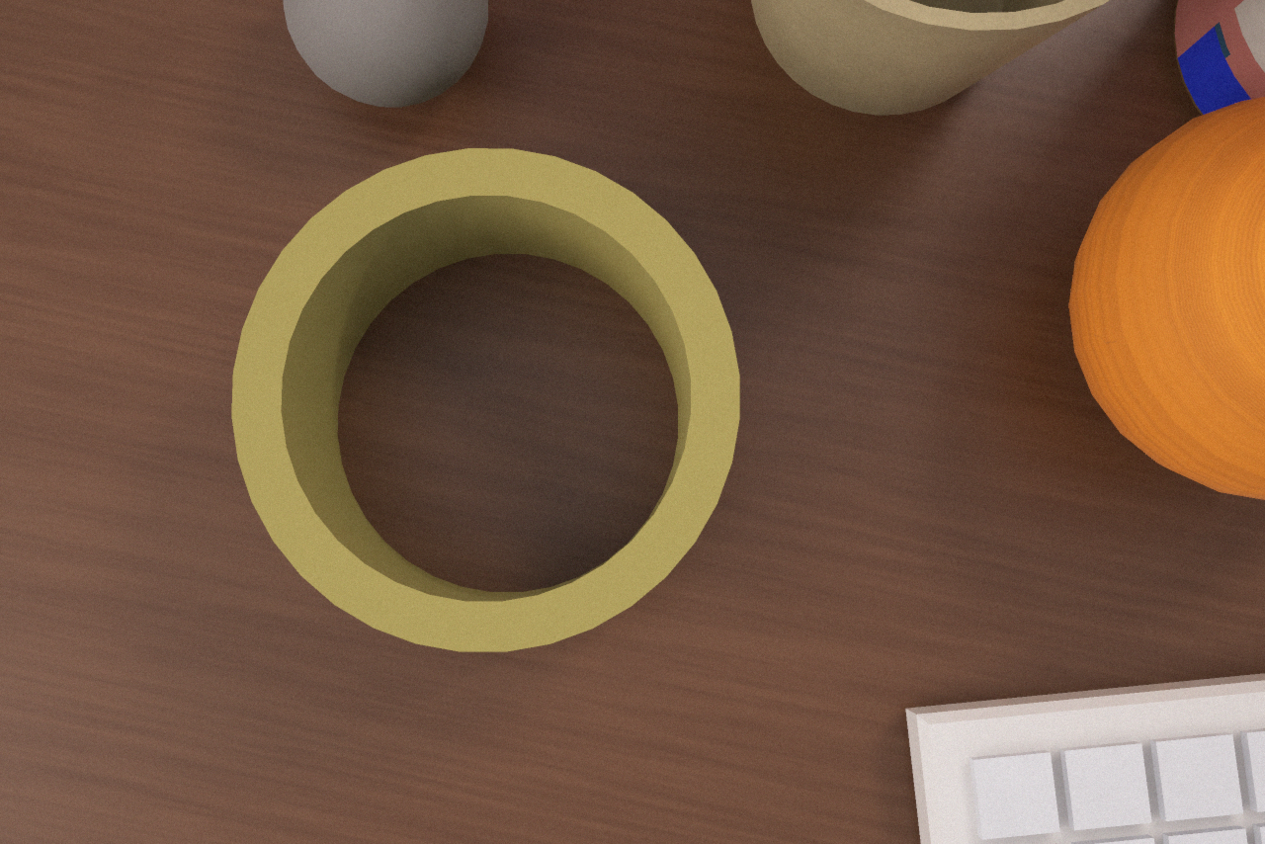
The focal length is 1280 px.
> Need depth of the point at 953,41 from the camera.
About 22.0 cm.
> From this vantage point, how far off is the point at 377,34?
About 25.3 cm.
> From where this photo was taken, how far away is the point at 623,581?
About 23.3 cm.
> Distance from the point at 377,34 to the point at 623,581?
About 11.9 cm.
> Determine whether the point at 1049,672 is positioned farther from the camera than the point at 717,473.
Yes.
